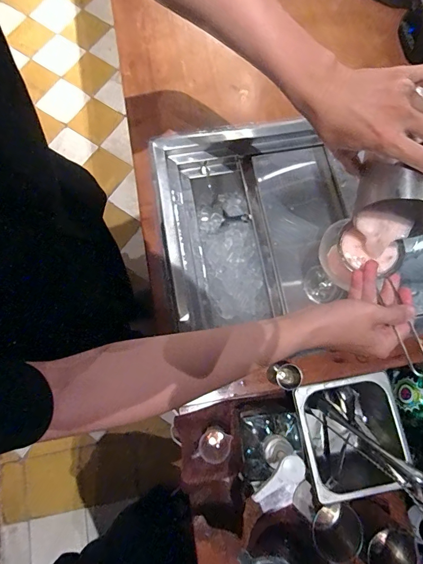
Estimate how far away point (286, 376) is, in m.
0.496
